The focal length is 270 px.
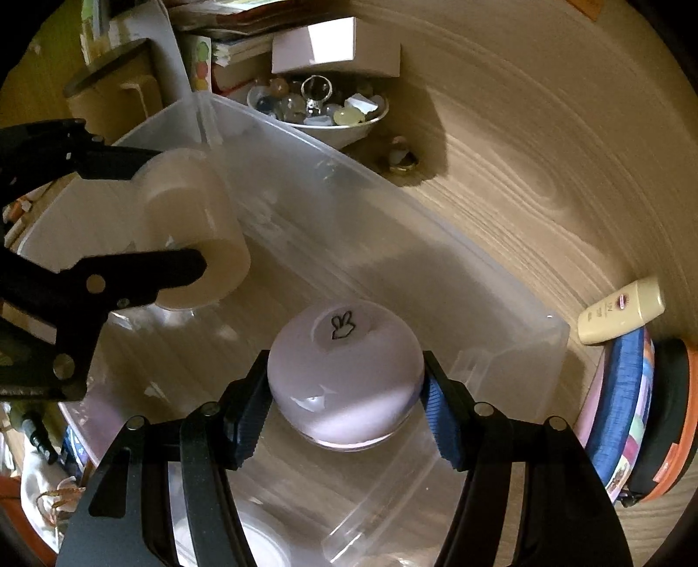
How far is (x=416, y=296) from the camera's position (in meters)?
0.15

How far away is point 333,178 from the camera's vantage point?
0.388 ft

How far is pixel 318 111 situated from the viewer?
151 mm

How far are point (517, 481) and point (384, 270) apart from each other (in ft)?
0.61

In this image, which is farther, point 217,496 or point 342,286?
point 342,286

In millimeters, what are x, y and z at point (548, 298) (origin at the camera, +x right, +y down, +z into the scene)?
(186, 8, 195)

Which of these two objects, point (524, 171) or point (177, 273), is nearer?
point (177, 273)

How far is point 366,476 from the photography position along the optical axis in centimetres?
12.3

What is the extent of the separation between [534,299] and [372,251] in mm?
87

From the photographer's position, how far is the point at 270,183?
156mm

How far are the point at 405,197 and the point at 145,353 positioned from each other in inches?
6.59

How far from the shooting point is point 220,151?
159mm

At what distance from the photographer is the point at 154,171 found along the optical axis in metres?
0.10

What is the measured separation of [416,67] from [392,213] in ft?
0.50

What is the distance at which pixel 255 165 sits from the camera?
0.15 m

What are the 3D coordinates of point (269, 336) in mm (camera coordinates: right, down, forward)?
(-42, 26, 146)

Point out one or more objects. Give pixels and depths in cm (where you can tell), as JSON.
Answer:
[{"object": "blue pouch", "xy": [624, 410]}, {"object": "bin", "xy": [436, 244], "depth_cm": 11.1}, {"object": "round lilac container", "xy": [344, 371], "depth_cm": 8.4}]

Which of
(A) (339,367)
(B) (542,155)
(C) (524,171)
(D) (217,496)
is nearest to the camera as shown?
(D) (217,496)
